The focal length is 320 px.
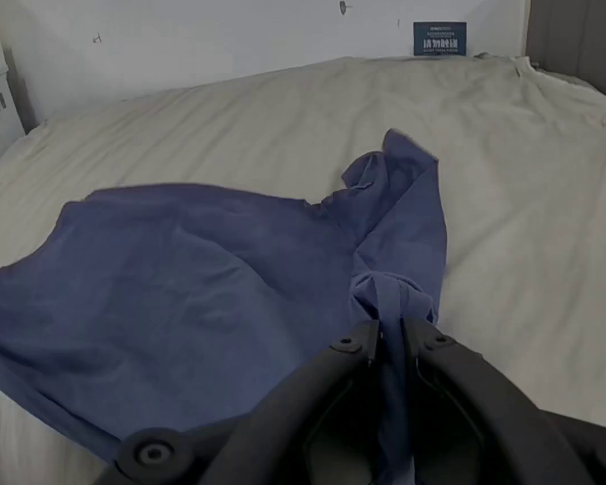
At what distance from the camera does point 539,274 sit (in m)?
0.24

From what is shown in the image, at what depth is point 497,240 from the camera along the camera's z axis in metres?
0.28

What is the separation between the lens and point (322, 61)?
36.48 inches

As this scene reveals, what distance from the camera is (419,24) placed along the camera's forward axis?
0.79 meters

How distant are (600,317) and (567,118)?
1.296ft

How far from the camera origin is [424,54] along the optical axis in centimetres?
84.9

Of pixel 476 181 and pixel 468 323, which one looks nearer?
pixel 468 323

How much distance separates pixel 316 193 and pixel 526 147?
30.4 cm

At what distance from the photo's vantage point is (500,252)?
26.6cm

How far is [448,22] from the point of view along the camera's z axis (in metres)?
0.76

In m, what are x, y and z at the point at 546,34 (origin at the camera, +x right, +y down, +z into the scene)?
(0.603, -0.528, 0.531)

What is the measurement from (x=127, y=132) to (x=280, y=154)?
493mm

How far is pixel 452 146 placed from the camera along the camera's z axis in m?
0.40

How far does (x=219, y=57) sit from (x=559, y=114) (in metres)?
1.02

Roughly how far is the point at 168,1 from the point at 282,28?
43.1 centimetres

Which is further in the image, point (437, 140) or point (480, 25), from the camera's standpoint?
point (480, 25)

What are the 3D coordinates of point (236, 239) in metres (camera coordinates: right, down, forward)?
(-0.070, -0.002, 0.338)

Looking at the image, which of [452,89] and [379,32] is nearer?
[452,89]

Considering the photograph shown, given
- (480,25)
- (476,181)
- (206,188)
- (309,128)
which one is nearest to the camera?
(476,181)

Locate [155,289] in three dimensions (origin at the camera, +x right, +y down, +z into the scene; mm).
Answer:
(-155, 52, 320)

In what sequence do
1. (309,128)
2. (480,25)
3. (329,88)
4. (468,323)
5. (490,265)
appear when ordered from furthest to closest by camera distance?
(480,25) → (329,88) → (309,128) → (490,265) → (468,323)

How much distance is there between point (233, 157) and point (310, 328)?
34.1cm

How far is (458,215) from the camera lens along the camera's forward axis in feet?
1.02
